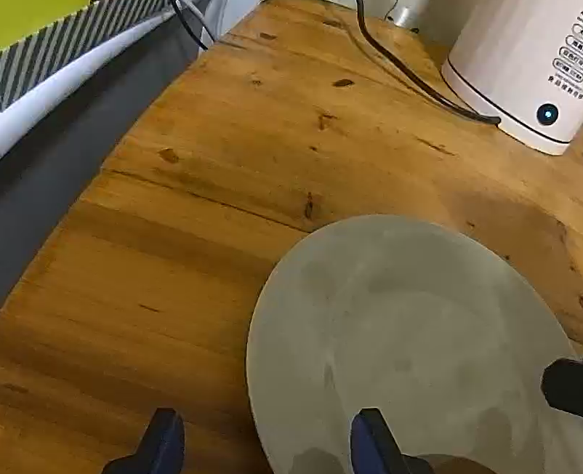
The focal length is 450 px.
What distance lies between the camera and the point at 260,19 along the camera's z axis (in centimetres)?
36.9

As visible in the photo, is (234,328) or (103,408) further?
(234,328)

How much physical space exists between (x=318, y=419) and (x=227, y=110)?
0.183 metres

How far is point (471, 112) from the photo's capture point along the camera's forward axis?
333 mm

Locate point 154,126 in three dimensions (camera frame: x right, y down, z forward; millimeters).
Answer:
(-71, -60, 223)

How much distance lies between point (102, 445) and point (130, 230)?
0.088 metres

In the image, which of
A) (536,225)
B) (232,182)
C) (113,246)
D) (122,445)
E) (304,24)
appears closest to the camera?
(122,445)

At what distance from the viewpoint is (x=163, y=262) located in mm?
168

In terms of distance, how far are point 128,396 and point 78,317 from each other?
3.5cm

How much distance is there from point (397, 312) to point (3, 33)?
0.921 ft

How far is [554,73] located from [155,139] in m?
0.306

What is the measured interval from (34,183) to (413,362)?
0.268m

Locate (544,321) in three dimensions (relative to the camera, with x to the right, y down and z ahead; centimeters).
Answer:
(11.7, 3.4, 17.8)

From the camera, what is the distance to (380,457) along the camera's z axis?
0.275ft

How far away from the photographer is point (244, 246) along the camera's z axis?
0.184 metres

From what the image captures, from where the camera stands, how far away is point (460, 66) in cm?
36.5

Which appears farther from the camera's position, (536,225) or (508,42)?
(508,42)

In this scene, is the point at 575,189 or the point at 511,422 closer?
the point at 511,422

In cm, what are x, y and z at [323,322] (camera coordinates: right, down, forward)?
(1.1, 2.9, 15.2)

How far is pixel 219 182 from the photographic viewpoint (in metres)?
0.206

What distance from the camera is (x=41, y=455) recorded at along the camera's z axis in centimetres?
10.8

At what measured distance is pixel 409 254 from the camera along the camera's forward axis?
0.603 feet

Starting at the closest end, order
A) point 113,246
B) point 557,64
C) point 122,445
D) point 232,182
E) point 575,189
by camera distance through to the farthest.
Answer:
1. point 122,445
2. point 113,246
3. point 232,182
4. point 557,64
5. point 575,189
